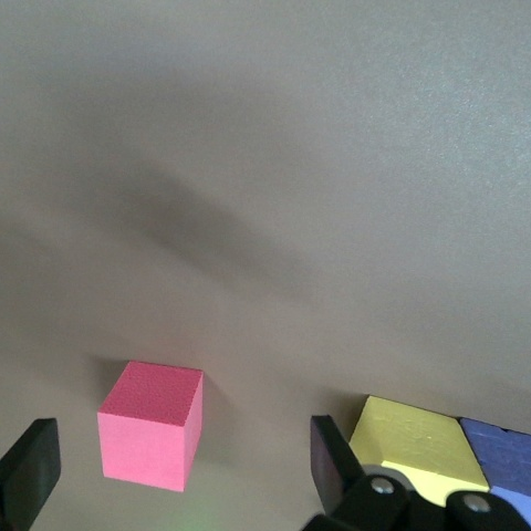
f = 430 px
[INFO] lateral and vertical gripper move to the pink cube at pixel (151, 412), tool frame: left 2.8 cm, down 4.5 cm
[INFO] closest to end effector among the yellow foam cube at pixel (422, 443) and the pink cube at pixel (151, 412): pink cube
